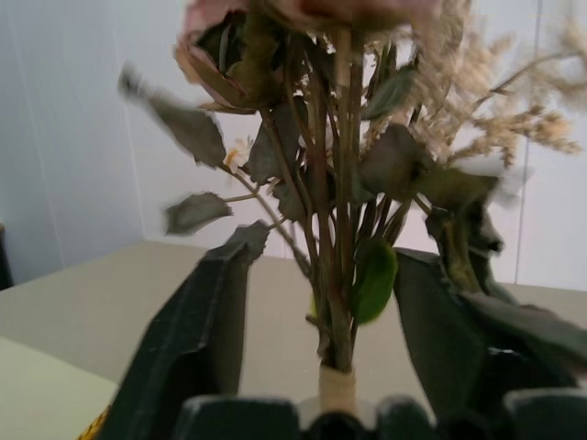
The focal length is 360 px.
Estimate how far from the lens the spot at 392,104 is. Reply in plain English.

About 10.5 cm from the camera.

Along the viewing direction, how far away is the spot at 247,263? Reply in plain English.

Maybe 10.7 cm.

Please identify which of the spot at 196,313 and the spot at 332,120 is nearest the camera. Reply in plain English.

Going with the spot at 196,313.

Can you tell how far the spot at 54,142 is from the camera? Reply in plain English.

Close to 91.4 cm.

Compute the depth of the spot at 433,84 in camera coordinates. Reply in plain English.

Its depth is about 10.6 cm.

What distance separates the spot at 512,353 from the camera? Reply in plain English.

Around 6.6 cm.

